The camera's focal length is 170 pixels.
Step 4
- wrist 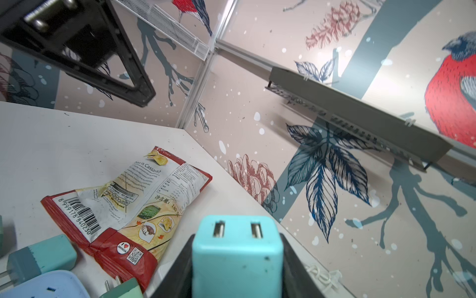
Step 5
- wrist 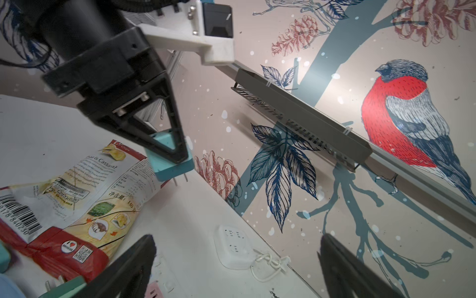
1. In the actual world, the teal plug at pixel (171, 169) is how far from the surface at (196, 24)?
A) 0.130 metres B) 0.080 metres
A) 0.130 metres
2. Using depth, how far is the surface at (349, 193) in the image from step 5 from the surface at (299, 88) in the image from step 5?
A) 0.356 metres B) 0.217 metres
A) 0.356 metres
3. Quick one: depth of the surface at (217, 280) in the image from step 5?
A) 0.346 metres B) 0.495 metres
A) 0.346 metres
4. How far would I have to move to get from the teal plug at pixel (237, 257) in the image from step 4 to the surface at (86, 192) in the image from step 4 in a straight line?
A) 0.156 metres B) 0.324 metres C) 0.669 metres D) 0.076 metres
B) 0.324 metres
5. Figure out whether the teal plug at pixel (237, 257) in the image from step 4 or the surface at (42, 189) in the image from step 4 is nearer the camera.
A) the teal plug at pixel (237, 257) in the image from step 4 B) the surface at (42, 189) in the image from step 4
A) the teal plug at pixel (237, 257) in the image from step 4
